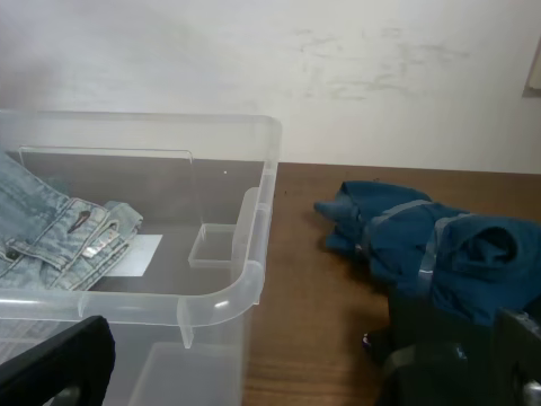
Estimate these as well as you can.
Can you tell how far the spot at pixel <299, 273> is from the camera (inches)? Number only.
15.0

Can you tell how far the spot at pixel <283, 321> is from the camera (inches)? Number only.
12.7

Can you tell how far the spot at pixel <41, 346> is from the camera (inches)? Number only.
3.0

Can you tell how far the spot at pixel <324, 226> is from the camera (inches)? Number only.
18.1

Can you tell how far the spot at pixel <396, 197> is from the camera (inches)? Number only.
15.9

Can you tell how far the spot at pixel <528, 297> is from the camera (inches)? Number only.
11.1

